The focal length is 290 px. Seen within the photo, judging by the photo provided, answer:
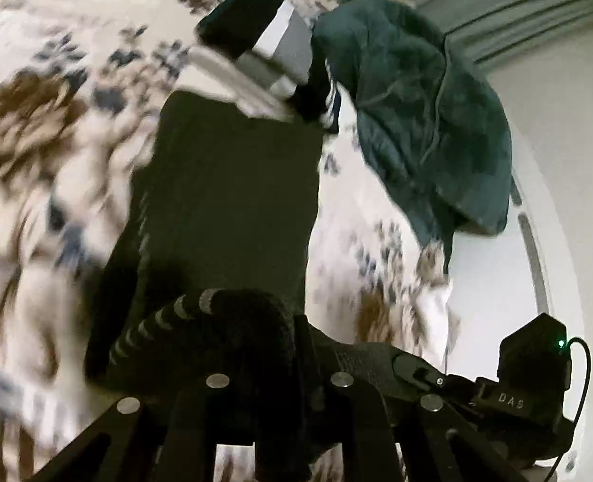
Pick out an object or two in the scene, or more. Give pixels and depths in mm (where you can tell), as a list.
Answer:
- patterned bed cover (12,124)
- dark green garment (421,119): 760 mm

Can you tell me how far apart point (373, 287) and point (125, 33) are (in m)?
0.590

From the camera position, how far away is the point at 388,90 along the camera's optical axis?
0.704 metres

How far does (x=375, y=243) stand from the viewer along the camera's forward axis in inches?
22.44

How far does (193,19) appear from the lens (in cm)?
39.0

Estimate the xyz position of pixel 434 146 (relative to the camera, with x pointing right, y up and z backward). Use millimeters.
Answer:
(408, 274, -759)

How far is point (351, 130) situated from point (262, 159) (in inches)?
13.93

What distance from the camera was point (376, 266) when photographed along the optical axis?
552mm

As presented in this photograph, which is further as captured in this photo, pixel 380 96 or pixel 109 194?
pixel 380 96

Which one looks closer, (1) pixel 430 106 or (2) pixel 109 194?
(2) pixel 109 194

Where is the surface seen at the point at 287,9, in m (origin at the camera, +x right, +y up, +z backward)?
(-0.006, 0.422, -0.409)

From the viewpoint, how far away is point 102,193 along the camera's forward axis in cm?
23.7

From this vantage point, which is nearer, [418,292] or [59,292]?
[59,292]

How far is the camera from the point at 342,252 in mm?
484

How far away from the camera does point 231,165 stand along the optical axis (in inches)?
13.20

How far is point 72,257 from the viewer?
20.0 centimetres

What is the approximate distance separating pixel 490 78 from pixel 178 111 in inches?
65.23

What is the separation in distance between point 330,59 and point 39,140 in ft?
2.122
